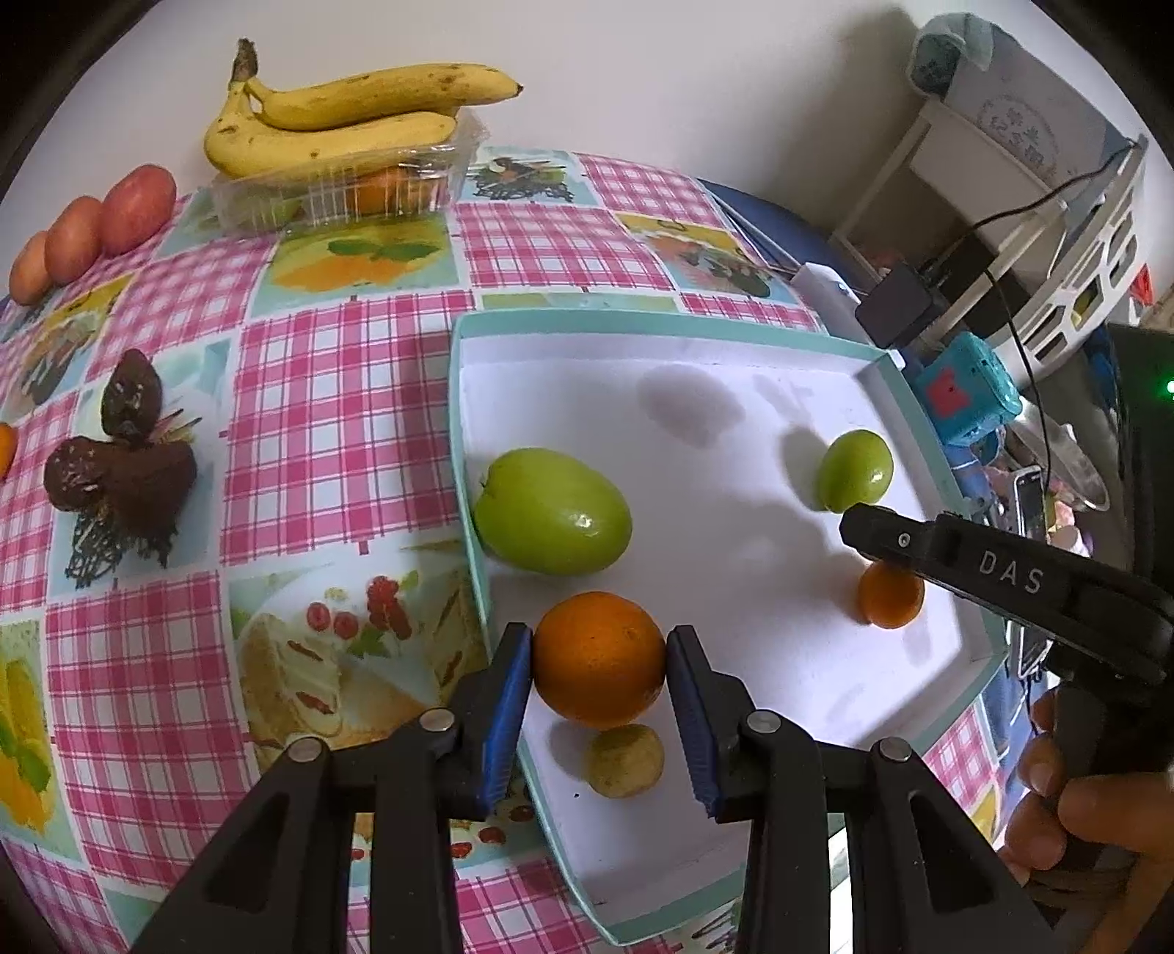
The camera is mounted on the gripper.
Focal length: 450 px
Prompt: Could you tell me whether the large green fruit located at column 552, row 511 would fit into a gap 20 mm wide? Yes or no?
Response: no

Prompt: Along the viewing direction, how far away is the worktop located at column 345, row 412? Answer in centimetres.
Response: 16 cm

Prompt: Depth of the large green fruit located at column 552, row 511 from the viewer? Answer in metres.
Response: 0.13 m

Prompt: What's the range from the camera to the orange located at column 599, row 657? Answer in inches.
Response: 4 in

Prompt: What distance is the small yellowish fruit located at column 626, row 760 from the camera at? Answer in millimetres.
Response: 122 mm

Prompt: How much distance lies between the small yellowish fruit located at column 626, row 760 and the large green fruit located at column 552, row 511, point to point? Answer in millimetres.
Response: 79 mm

